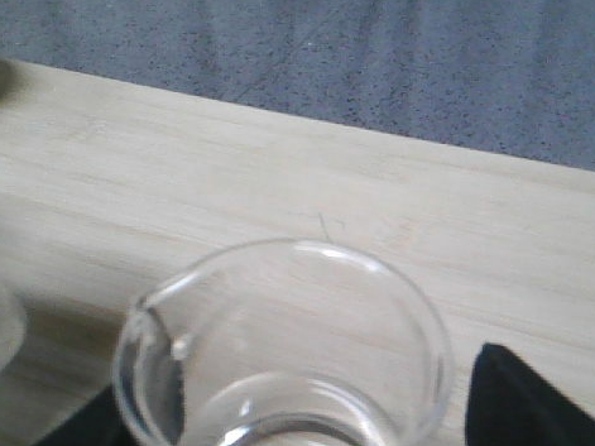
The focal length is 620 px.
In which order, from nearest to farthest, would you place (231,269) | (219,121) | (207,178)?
(231,269) → (207,178) → (219,121)

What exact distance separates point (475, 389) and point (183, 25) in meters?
0.371

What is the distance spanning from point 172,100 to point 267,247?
0.678ft

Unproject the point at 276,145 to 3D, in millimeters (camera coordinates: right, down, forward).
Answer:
(-9, -32, 256)

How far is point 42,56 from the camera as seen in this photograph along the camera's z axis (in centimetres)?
38.2

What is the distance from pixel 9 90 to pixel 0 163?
0.069 m

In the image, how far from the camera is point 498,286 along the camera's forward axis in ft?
0.605

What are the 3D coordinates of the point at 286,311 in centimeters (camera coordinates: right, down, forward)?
(-0.2, 1.5, 10.6)

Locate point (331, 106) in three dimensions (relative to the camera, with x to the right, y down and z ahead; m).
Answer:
(0.018, -0.062, 0.327)

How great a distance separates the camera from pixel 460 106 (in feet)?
1.069

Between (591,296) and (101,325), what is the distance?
0.142 m

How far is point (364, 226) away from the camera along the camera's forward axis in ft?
0.689

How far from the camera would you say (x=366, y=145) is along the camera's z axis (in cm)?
25.5

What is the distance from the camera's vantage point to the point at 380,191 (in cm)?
22.8

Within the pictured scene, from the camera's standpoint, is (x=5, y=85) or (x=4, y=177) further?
(x=5, y=85)

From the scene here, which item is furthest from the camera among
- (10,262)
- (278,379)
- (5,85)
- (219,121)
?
(5,85)

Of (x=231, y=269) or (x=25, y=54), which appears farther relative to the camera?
(x=25, y=54)

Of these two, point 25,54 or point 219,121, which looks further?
point 25,54

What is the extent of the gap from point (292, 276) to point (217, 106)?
0.197 metres

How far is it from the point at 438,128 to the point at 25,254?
0.196 m

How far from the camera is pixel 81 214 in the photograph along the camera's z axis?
0.221 metres

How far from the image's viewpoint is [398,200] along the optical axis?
0.222m

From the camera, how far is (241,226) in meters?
0.212
